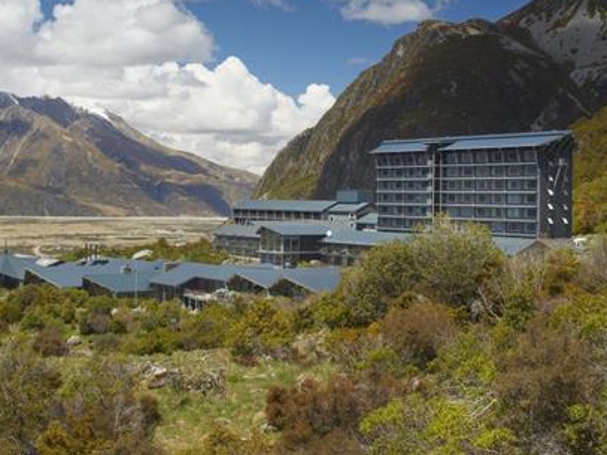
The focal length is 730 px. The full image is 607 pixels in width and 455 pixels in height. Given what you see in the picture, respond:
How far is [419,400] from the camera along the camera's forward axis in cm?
2430

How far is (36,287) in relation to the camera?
6157 centimetres

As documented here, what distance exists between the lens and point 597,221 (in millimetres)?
66335

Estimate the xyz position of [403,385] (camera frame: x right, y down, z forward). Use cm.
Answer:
(373, 598, 2879)

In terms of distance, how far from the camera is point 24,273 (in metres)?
72.9

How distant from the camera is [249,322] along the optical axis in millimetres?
43103

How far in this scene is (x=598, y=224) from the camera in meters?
64.7

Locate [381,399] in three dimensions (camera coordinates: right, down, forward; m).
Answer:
(2.71, 6.12, 27.07)

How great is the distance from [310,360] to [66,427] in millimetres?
15461

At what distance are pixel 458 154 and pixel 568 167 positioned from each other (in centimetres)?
1085

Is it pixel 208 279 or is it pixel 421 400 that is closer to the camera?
pixel 421 400

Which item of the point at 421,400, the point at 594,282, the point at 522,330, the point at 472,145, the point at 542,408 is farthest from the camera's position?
the point at 472,145

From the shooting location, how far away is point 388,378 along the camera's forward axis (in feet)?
97.6

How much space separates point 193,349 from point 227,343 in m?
2.13

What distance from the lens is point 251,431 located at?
28397 millimetres

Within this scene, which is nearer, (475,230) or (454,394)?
(454,394)

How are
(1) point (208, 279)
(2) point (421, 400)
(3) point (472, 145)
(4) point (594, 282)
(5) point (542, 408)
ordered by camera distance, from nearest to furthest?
(5) point (542, 408) < (2) point (421, 400) < (4) point (594, 282) < (1) point (208, 279) < (3) point (472, 145)

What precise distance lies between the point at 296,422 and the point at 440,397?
5272 mm

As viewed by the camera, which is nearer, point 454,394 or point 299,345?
point 454,394

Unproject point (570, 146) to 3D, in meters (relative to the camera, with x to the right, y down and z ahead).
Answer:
(24.23, -7.45, 69.79)

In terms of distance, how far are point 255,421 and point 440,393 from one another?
7524 millimetres

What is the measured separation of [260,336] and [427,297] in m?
9.67

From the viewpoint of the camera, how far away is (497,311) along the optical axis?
40.2m
